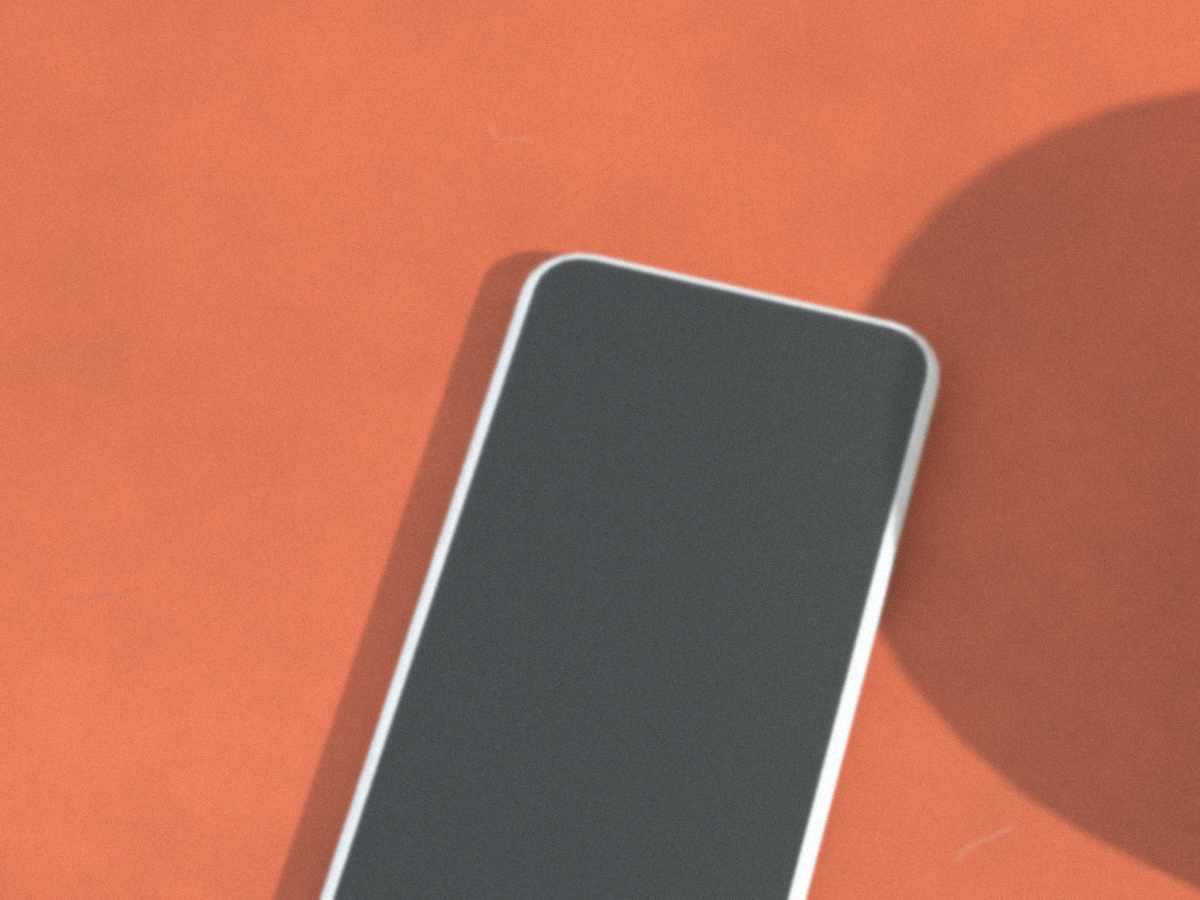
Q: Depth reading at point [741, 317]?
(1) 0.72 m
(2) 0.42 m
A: 1
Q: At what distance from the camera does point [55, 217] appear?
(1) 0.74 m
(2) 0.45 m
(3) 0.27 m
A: 1
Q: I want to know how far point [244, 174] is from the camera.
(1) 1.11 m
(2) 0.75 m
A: 2
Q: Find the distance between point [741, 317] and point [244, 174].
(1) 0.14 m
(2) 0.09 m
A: 2
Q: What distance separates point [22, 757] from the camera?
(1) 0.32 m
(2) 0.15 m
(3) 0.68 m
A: 3
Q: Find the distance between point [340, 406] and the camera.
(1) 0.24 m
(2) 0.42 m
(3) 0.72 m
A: 3
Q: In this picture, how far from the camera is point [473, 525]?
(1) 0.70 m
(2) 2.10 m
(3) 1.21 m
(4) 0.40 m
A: 1
